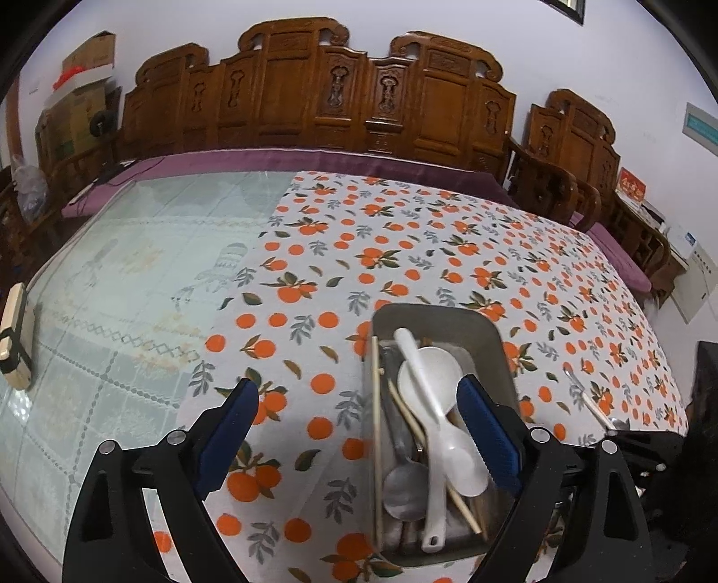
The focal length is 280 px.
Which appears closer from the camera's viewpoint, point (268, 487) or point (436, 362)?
point (268, 487)

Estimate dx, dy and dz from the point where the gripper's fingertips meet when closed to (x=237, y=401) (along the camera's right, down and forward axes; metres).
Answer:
(-0.046, 0.002, -0.037)

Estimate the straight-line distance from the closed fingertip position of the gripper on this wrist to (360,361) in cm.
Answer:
13.2

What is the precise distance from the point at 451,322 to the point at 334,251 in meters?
0.19

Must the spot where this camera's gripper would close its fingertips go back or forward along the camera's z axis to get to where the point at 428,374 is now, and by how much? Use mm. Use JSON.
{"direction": "forward", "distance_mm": 93}

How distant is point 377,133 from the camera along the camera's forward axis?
1029 millimetres

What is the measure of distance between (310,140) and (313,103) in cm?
17.9

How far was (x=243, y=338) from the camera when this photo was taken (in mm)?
261

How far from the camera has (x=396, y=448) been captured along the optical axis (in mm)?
204

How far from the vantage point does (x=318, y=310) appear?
11.74 inches

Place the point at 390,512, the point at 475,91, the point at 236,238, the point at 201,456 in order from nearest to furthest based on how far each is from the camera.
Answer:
the point at 201,456 < the point at 390,512 < the point at 236,238 < the point at 475,91

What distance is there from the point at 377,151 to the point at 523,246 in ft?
2.81

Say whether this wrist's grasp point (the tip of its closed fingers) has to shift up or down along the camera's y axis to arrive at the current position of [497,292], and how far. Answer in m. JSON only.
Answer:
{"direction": "up", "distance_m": 0.053}

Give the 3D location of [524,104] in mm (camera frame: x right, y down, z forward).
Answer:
(810, -977, 891)

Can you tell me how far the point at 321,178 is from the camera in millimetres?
546

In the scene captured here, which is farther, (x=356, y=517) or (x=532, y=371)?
(x=532, y=371)

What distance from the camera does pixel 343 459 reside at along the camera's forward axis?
196 millimetres

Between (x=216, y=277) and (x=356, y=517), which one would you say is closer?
(x=356, y=517)

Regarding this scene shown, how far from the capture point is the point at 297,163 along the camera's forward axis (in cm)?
90.7

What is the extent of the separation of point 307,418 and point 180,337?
0.17 m

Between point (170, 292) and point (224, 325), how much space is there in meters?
0.11

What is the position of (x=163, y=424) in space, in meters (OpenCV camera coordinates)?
(-0.180, 0.110, 0.190)

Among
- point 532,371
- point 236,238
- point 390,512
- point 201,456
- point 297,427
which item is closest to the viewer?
point 201,456

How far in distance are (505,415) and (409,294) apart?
0.25 m

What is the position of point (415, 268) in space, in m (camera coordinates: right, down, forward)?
(0.077, -0.050, 0.366)

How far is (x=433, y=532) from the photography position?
139mm

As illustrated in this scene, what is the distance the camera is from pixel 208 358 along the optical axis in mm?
239
